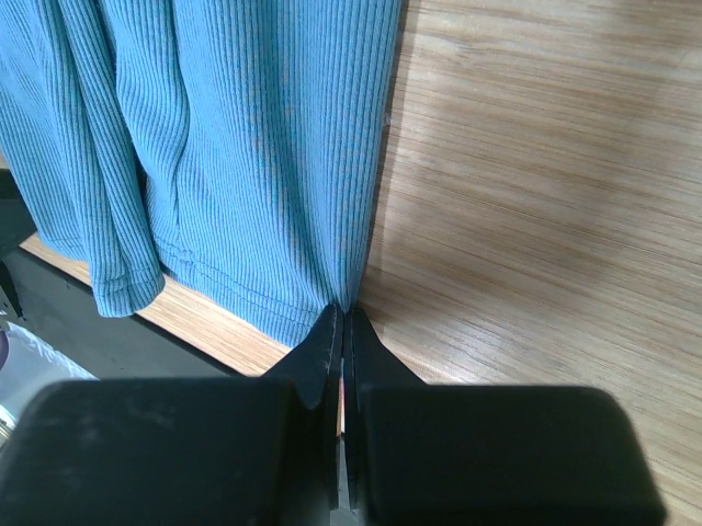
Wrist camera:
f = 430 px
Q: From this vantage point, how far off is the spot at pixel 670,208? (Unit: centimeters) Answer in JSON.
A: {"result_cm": 8.6}
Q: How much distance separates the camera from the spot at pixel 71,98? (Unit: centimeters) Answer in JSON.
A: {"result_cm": 14.3}
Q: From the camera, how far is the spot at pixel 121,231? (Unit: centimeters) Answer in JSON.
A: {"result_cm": 16.5}
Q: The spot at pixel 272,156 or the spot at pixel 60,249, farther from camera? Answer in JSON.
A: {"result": "spot at pixel 60,249"}
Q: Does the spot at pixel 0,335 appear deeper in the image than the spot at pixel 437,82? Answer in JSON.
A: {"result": true}
